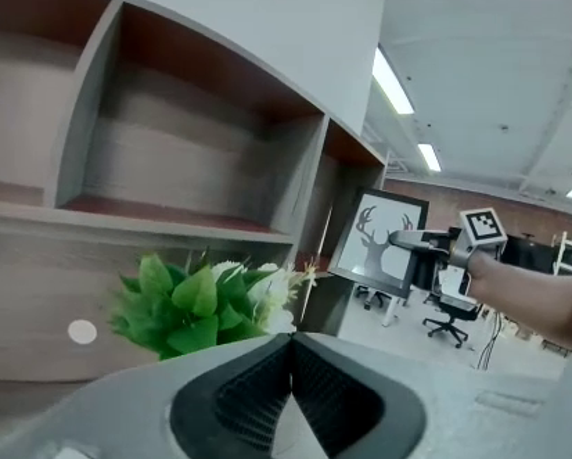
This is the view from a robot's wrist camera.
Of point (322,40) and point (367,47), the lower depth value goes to point (322,40).
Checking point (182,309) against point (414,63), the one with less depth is point (182,309).
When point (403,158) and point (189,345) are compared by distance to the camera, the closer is point (189,345).
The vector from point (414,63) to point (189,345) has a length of 2768 mm.
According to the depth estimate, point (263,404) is 77 mm from the camera.
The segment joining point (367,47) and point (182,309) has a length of 878 mm.
